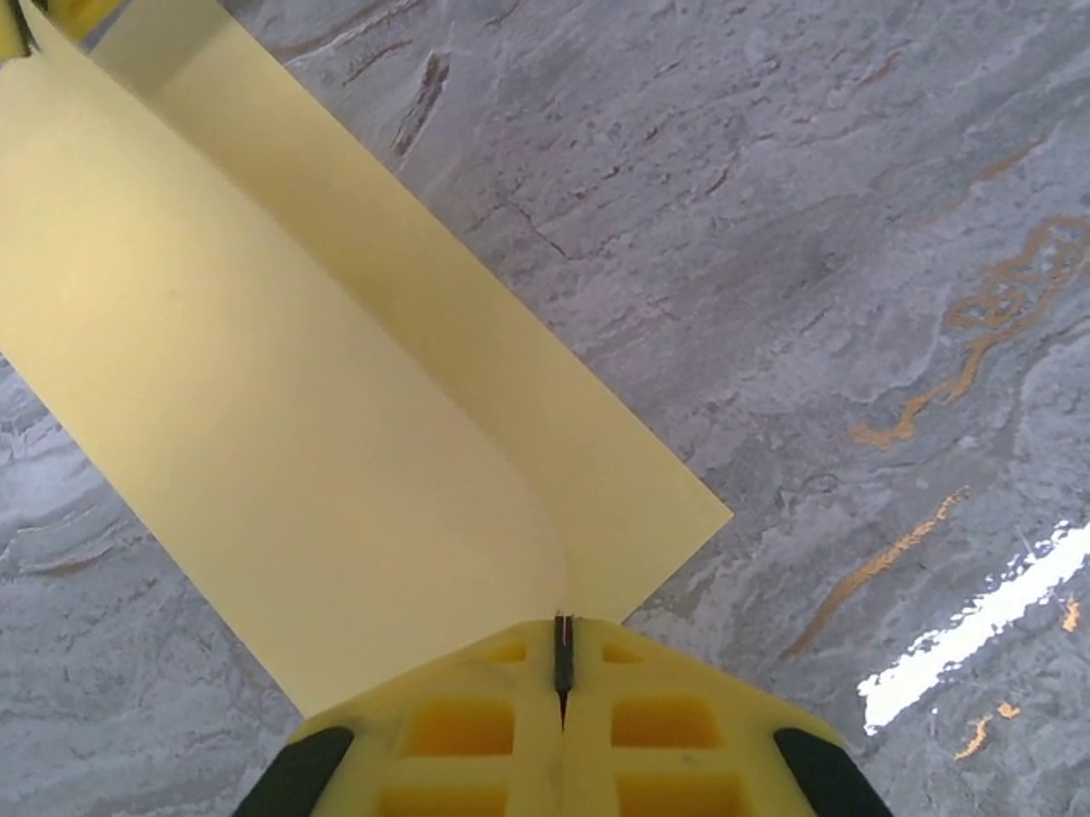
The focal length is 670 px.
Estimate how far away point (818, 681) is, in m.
0.12
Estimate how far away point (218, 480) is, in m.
0.15
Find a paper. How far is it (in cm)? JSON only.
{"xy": [372, 458], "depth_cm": 14.2}
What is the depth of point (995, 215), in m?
0.12
